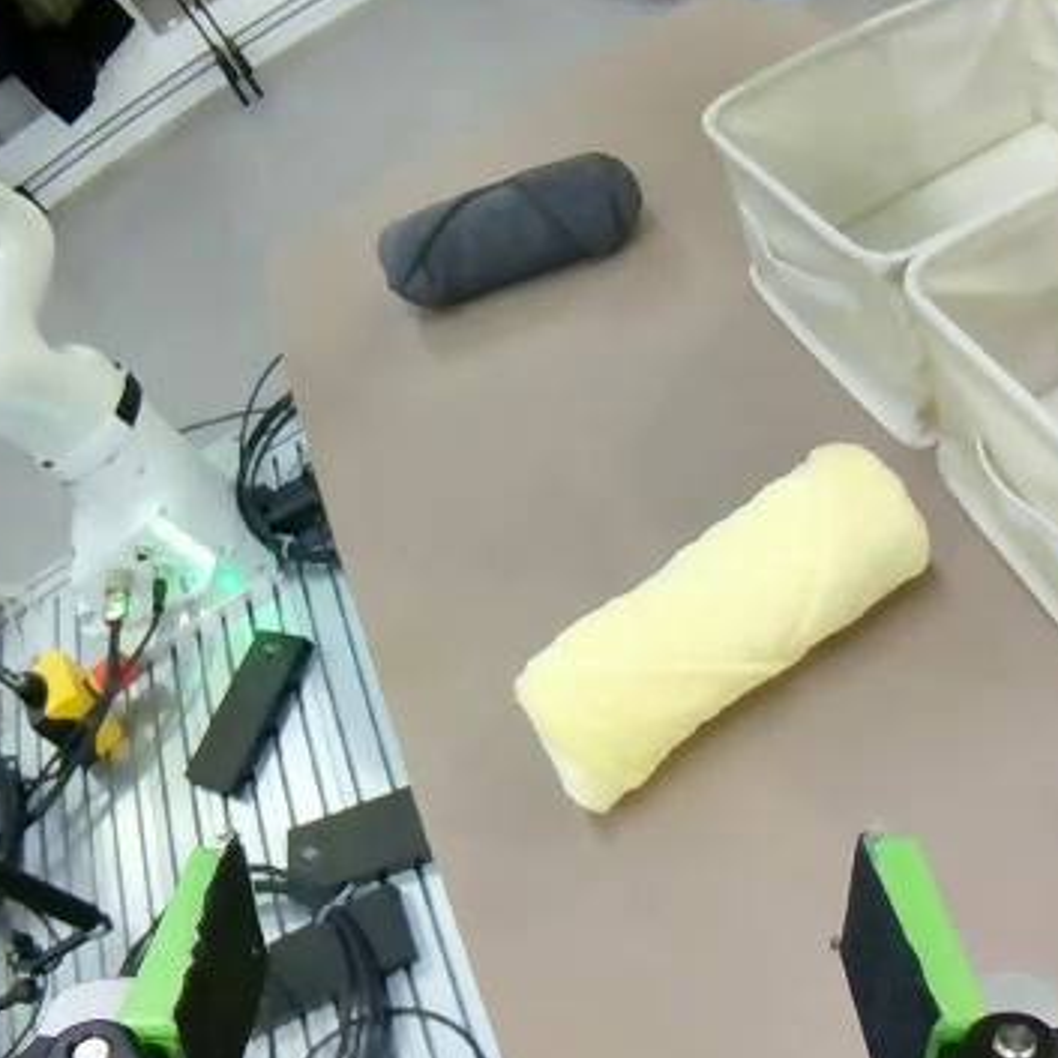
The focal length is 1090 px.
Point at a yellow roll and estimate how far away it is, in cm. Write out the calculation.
Pixel: (831, 537)
Opposite edges: (547, 750), (900, 482)
Size in pixels = √((900 − 547)² + (750 − 482)²) = 443 px
Actual size ≈ 21.8 cm
Depth = focal length × actual size / size in pixels = 1090 × 21.8 / 443 = 53.6 cm
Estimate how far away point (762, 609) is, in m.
0.516
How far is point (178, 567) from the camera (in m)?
0.994
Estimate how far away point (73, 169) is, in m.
4.046
